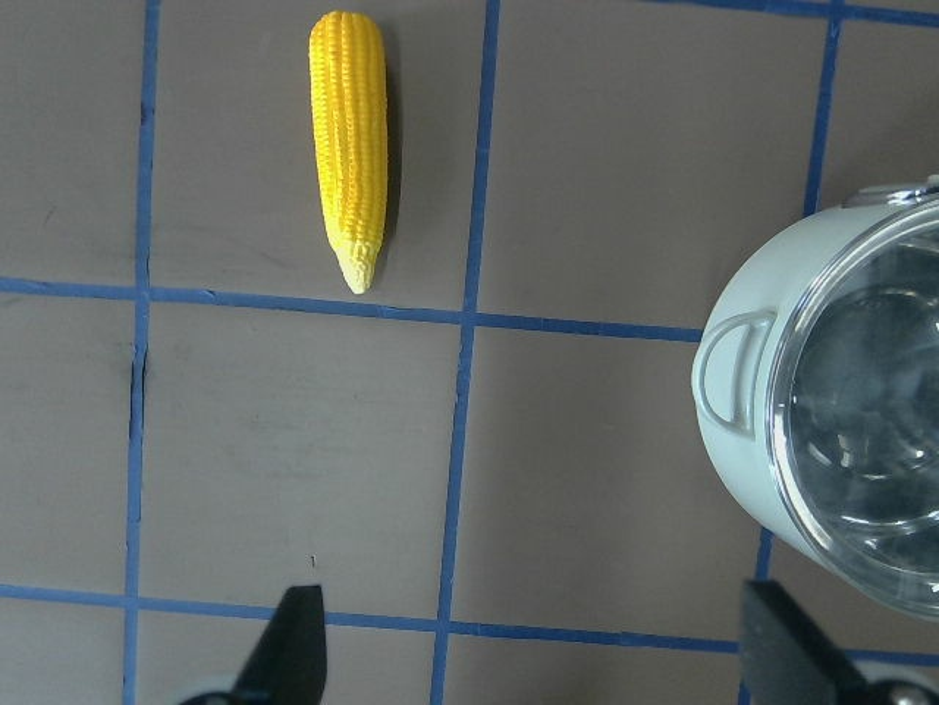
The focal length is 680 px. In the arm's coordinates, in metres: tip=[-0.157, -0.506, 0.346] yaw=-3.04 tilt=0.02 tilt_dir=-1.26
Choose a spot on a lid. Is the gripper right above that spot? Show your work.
Lid: pixel (856, 366)
Going straight down, the gripper lands at: (492, 391)
Gap right in the picture ≈ 0.252 m
Gap up in the picture ≈ 0.020 m
Picture right, in the arm's axes = (cos(yaw), sin(yaw)) = (cos(-3.04), sin(-3.04)) = (-0.995, -0.101)
Picture up, in the arm's axes = (-sin(yaw), cos(yaw)) = (0.101, -0.995)
Move = gap right × picture right + gap up × picture up = 0.252 × (-0.995, -0.101) + 0.020 × (0.101, -0.995) = (-0.249, -0.045) m
Goal = tip + move = (-0.157, -0.506) + (-0.249, -0.045) = (-0.406, -0.551) m
Length of the move = √((-0.249)² + (-0.045)²) = 0.253 m
Lined up (within 0.02 m)? 0.253 ≥ 0.02, so no
